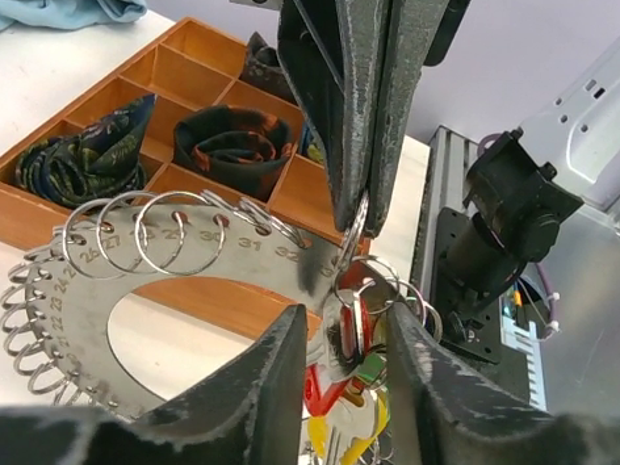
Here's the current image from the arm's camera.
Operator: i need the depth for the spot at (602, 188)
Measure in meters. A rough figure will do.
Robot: roughly 0.72 meters
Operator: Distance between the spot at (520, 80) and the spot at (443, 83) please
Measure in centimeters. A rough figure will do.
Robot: roughly 10 centimeters
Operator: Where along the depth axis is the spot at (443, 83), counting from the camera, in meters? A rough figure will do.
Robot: roughly 0.70 meters
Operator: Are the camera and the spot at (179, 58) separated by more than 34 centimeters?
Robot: yes
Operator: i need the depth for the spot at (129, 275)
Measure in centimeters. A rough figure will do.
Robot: roughly 15 centimeters
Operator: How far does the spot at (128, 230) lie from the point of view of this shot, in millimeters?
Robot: roughly 144 millimeters
